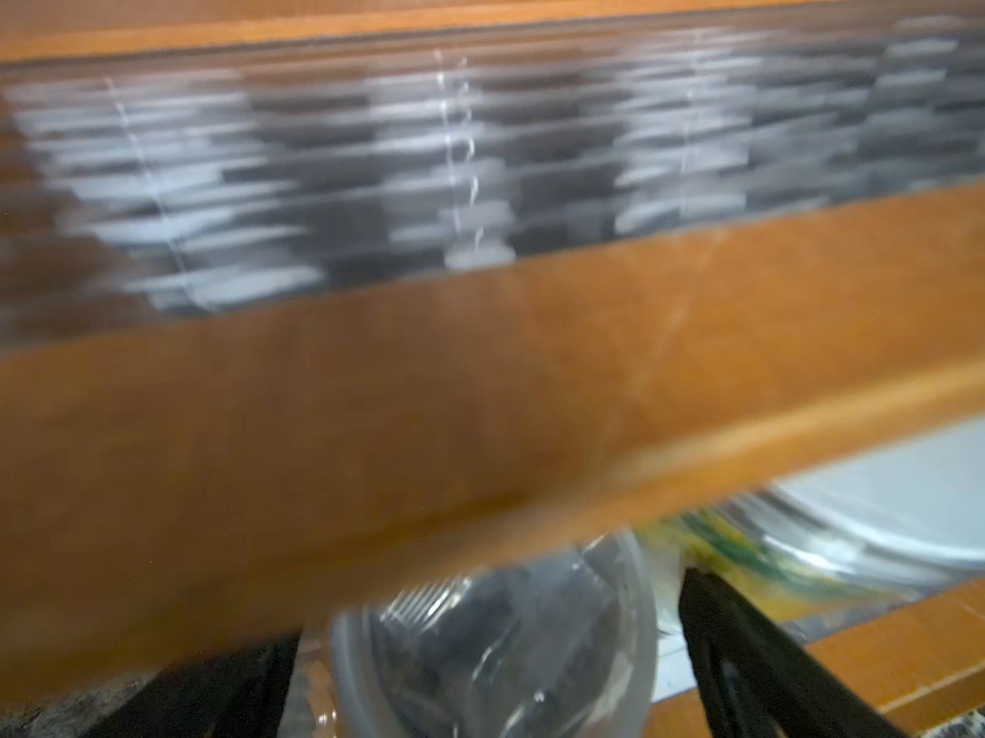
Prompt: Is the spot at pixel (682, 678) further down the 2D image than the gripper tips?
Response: yes

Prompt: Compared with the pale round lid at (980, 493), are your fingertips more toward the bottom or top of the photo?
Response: bottom

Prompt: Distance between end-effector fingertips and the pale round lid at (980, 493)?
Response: 8.8 cm

